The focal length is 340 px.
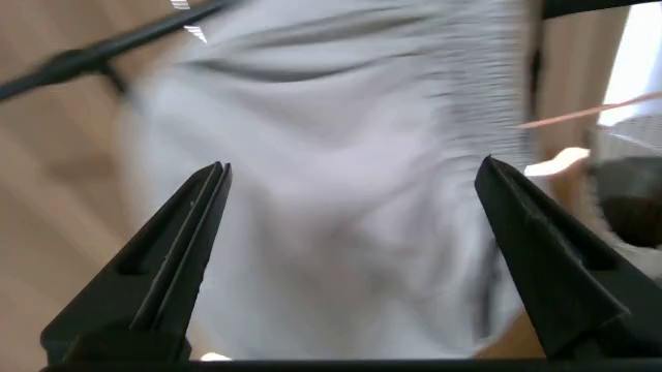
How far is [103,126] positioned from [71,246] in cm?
29.3

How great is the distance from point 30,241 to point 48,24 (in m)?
0.434

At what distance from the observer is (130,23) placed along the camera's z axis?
566mm

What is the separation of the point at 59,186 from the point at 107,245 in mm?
171

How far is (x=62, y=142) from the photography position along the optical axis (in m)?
0.606

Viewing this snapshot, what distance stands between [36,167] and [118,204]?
15.2 centimetres

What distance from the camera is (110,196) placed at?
0.696m

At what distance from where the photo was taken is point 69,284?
764 millimetres

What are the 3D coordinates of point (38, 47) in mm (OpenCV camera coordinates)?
(-458, -217, 523)

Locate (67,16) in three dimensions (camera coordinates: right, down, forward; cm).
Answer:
(-41.8, -27.0, 53.0)

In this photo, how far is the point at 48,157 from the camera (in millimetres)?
611

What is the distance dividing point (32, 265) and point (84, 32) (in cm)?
50.4

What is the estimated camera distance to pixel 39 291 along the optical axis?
74.2cm

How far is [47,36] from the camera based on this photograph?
52.5 centimetres

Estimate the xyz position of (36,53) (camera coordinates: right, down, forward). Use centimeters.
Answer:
(-46.2, -20.8, 52.4)

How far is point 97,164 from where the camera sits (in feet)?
2.138

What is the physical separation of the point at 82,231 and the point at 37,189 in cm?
12.4

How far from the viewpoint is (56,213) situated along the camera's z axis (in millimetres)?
668
